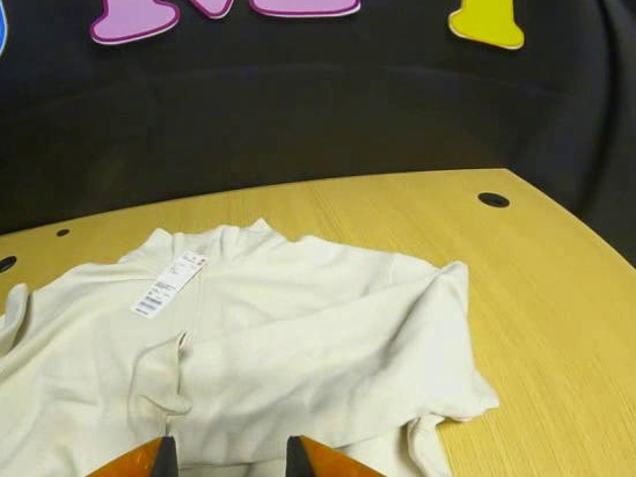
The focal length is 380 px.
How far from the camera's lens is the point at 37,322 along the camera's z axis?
33.6 cm

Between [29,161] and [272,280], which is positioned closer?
[272,280]

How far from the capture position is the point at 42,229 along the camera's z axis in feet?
1.889

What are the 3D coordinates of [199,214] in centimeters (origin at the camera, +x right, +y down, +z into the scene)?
(-18.9, -4.6, 57.9)

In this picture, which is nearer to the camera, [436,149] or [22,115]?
[22,115]

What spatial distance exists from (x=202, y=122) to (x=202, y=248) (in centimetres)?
22.3

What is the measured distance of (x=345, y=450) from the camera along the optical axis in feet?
0.711

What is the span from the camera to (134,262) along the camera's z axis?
0.435m

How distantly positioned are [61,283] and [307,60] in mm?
496

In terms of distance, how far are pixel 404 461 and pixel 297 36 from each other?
0.555 meters

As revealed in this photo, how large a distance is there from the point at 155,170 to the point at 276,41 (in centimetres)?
30.6

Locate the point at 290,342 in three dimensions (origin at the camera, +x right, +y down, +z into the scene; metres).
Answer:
(-0.023, 0.104, 0.319)

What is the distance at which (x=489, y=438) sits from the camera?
0.229 meters

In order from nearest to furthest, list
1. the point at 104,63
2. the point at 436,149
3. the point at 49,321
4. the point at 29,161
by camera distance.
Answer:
the point at 49,321 → the point at 104,63 → the point at 29,161 → the point at 436,149

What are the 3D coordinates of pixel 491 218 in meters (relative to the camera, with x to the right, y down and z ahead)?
(0.277, -0.043, 0.542)

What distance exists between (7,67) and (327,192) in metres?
0.557

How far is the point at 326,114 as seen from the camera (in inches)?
22.16

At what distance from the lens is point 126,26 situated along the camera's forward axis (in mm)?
358

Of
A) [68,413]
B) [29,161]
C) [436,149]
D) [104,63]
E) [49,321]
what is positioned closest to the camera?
[68,413]

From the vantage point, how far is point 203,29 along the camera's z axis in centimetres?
40.9

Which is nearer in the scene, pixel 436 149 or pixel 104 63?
pixel 104 63

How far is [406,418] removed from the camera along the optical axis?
0.215m

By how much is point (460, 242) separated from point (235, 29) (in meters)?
0.436
